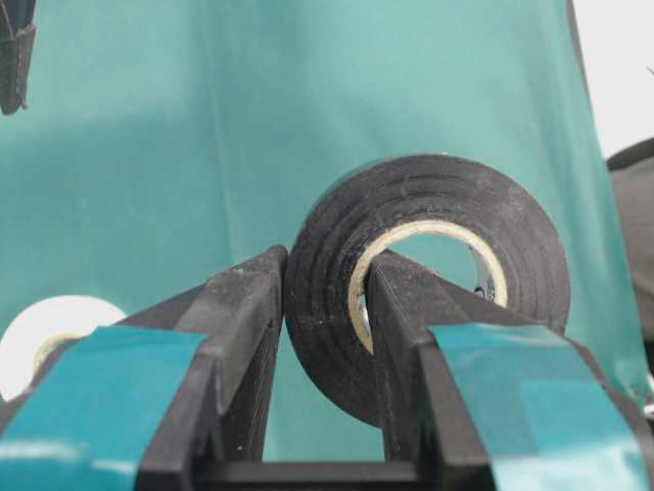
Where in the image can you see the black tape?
(429,266)

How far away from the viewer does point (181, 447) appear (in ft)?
0.242

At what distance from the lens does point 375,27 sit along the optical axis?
16.11 inches

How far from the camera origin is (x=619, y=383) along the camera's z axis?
0.398 m

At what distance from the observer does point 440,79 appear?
409 millimetres

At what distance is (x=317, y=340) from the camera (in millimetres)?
145

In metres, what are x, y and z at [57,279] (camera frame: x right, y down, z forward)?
(-0.154, 0.023, 0.386)

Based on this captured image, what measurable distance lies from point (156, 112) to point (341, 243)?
0.944 feet

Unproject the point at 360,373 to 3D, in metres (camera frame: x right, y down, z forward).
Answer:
(0.010, 0.030, 0.146)

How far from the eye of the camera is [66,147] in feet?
1.289

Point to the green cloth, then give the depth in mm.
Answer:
(203, 133), 398 mm

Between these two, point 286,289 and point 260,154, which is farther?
point 260,154

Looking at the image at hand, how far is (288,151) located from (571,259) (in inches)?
7.38

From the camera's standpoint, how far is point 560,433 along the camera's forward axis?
0.233ft

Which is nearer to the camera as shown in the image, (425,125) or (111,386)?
(111,386)

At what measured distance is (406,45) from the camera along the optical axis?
16.11 inches

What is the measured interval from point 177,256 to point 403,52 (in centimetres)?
18.9

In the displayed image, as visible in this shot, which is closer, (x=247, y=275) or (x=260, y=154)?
(x=247, y=275)

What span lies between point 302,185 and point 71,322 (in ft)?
0.513
